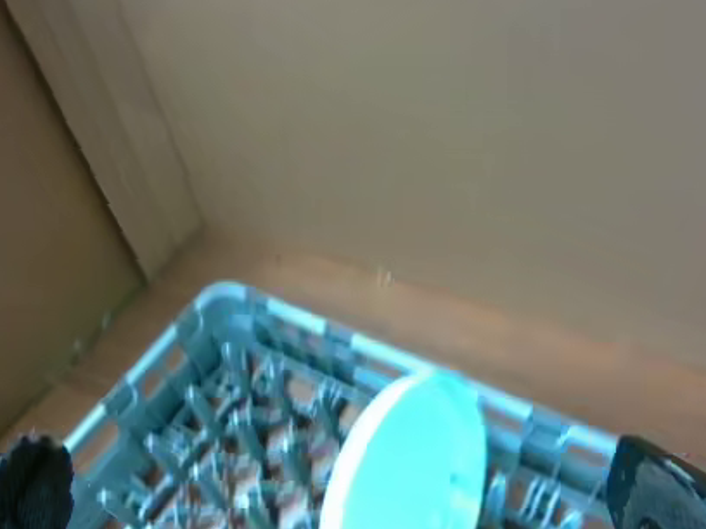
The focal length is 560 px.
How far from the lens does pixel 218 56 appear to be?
1.834 ft

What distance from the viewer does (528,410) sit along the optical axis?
17.13 inches

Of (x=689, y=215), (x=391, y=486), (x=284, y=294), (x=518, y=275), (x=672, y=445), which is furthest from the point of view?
(x=284, y=294)

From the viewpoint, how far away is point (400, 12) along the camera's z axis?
434 millimetres

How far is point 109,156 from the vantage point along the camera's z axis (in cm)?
64.8

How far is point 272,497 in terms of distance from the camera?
49.7cm

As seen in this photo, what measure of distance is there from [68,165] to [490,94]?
0.458 meters

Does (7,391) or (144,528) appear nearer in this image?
(144,528)

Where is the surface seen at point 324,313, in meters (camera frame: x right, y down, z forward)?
(-0.034, 0.058, 0.661)

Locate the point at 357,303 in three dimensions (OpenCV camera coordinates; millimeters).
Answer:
(5, 46, 667)

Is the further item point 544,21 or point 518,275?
point 518,275

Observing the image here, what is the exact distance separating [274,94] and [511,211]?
10.16 inches

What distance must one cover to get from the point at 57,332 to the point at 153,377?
7.88 inches

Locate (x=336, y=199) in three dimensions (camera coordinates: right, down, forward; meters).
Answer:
(-0.019, -0.072, 0.629)

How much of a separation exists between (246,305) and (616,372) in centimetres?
37.4

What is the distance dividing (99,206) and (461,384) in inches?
19.06

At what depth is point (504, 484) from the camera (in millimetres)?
468

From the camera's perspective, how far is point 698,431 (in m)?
0.507

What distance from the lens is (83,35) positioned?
0.581 m

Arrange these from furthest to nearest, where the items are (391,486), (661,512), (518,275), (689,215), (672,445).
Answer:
(518,275), (672,445), (689,215), (391,486), (661,512)

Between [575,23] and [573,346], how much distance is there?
332mm

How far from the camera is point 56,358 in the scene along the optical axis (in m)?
0.653

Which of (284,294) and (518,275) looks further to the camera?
(284,294)
